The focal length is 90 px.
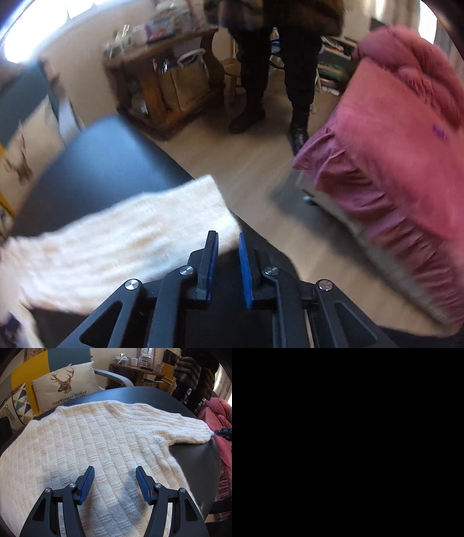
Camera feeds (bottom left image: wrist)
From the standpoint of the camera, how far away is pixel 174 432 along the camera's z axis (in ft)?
0.51

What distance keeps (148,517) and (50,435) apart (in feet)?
0.72

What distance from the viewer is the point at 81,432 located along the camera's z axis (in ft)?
0.51

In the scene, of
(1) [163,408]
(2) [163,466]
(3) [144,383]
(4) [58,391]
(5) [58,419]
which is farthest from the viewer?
(3) [144,383]

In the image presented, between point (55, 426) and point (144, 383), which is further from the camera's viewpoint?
point (144, 383)

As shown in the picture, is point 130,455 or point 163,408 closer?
point 130,455

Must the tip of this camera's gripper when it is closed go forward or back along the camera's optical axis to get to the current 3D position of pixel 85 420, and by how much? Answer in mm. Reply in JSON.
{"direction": "forward", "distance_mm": 42}

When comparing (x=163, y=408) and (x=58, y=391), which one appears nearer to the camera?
(x=163, y=408)

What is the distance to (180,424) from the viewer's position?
0.18m

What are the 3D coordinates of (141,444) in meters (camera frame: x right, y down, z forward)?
(0.045, 0.000, 0.145)

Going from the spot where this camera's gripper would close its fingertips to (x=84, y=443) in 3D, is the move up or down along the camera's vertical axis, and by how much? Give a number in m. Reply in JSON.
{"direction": "up", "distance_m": 0.036}

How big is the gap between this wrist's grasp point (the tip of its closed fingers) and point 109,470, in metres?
0.01

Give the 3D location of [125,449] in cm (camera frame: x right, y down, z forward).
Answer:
(1.8, 0.8, 14.2)

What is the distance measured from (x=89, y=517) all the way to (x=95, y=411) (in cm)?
19.7

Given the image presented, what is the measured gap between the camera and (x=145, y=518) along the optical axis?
3.30 inches

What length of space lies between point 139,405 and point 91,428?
0.413 ft

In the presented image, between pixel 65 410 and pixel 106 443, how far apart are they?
5.18 inches

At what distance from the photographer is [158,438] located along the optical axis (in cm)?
14.7

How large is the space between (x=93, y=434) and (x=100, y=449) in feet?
0.11

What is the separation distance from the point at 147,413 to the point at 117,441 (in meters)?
0.10

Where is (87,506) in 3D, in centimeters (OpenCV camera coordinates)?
(-3.7, 8.2, 9.4)

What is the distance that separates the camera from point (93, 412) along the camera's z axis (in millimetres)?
184

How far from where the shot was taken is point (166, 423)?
6.95 inches

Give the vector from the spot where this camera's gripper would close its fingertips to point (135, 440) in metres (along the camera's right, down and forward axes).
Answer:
(0.036, -0.043, 0.020)

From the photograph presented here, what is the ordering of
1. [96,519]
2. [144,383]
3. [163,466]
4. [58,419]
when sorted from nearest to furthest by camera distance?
1. [96,519]
2. [163,466]
3. [58,419]
4. [144,383]

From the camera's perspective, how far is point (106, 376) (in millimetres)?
448

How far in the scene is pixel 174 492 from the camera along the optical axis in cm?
6.6
